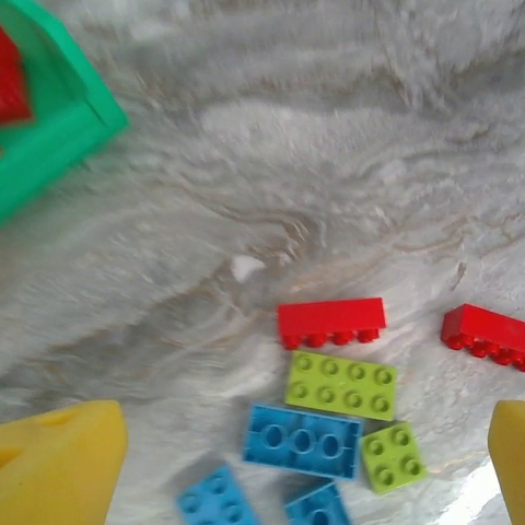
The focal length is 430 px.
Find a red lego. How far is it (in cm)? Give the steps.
Position in the image: (331, 322)
Edges: (277, 328), (385, 319)
Span in pixels = sqrt((385 - 277)**2 + (328 - 319)**2) = 108 px
Actual span ~ 6.4 cm
Depth = focal length * actual span / span in pixels = 430 * 6.4 / 108 = 25.5 cm
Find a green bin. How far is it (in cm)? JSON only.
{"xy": [44, 136], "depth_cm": 26.2}
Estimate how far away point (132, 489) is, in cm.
24.3
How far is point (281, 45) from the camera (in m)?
0.356
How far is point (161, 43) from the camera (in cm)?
34.8
